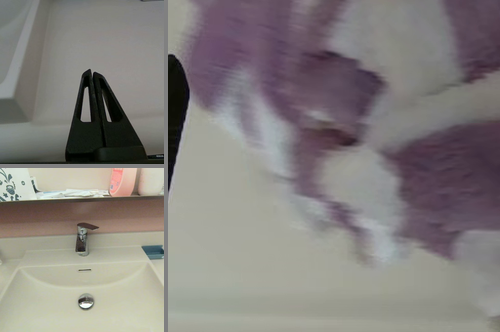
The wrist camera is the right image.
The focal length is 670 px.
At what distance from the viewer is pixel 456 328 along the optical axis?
290mm

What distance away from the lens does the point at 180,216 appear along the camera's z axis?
27.6cm

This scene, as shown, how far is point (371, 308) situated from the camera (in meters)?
0.29

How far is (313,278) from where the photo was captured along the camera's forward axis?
283 mm

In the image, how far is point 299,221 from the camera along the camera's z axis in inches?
10.84
